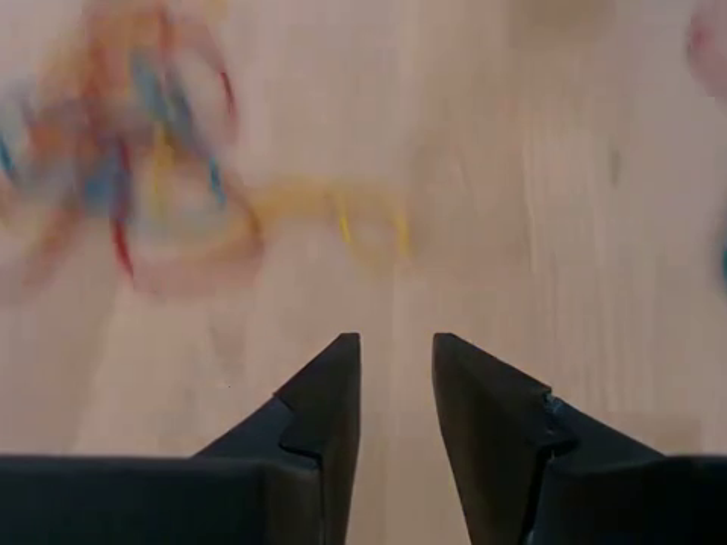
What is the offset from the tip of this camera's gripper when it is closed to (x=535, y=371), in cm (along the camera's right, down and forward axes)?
(4.3, 0.9, 3.7)

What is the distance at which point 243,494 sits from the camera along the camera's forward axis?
0.113ft

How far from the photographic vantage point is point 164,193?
16.9 cm

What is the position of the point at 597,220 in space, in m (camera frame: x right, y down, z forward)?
(0.077, -0.017, 0.162)

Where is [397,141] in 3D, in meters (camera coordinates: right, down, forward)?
(0.012, -0.046, 0.174)

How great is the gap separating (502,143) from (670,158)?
5.8cm

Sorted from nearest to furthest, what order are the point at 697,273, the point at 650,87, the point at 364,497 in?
the point at 364,497, the point at 697,273, the point at 650,87

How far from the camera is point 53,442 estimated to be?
0.141 meters

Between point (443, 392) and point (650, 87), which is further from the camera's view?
point (650, 87)

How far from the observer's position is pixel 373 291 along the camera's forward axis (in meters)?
0.156

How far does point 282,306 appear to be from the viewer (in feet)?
0.506

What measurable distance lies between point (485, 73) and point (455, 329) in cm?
9.8

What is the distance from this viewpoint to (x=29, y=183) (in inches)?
6.72

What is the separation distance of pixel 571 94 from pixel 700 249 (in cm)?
6.9

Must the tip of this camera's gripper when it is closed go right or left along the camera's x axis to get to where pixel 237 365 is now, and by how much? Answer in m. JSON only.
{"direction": "left", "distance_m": 0.047}

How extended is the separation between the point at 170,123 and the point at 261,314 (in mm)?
81

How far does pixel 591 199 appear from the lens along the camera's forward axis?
6.50 inches

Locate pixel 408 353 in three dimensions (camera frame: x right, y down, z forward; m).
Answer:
(0.013, 0.025, 0.149)

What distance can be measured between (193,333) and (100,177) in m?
0.069

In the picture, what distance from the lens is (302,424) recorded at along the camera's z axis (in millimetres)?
65

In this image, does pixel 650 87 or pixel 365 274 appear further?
pixel 650 87

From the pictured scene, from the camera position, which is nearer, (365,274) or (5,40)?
(365,274)

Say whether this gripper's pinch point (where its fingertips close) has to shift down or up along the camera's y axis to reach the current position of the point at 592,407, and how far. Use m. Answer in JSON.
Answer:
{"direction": "down", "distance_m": 0.019}

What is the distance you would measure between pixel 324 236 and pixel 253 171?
0.036 m

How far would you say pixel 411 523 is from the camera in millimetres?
133

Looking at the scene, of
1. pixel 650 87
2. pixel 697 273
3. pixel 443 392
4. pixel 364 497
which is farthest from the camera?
pixel 650 87

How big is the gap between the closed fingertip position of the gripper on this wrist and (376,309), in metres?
0.045
